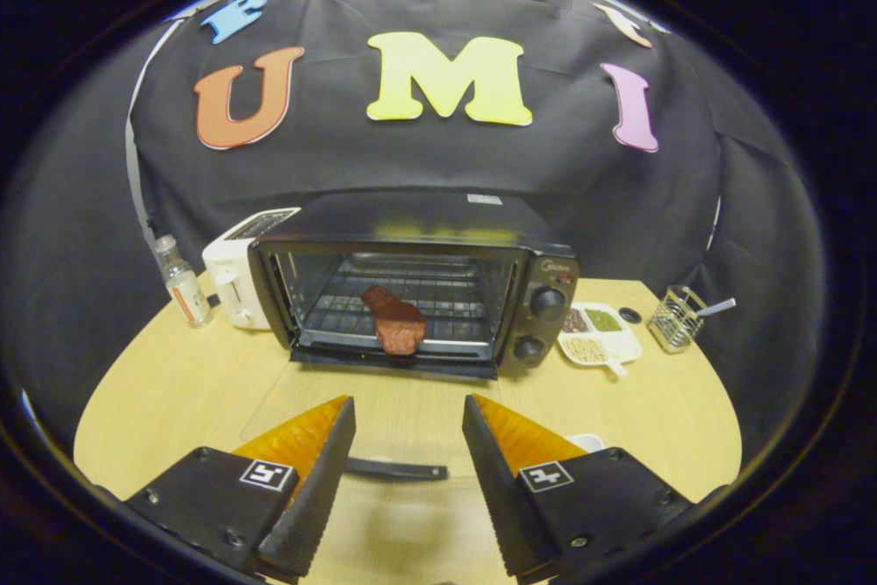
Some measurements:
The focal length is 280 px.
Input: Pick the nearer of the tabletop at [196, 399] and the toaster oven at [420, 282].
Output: Looks like the tabletop.
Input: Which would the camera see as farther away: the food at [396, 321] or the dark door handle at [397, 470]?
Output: I'd go with the food.
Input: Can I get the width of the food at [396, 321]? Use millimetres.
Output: roughly 59 mm
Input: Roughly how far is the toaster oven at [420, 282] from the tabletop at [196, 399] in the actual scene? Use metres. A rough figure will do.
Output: 0.40 m or so.
